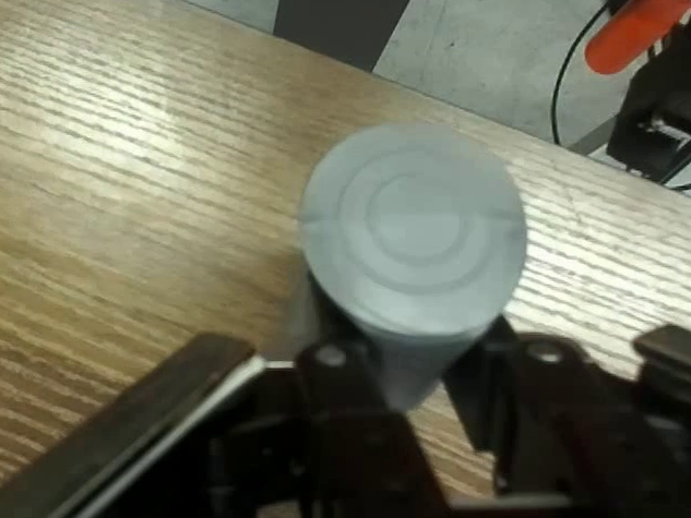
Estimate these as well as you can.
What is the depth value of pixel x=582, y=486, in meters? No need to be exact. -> about 0.10 m
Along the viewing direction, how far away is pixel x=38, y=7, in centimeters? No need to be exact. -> about 23 cm
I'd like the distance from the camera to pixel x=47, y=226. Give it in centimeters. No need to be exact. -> about 23 cm
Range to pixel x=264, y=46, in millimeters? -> about 244 mm
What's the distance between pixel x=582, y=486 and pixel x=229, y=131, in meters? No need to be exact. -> about 0.17 m
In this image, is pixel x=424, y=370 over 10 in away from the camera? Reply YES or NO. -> NO
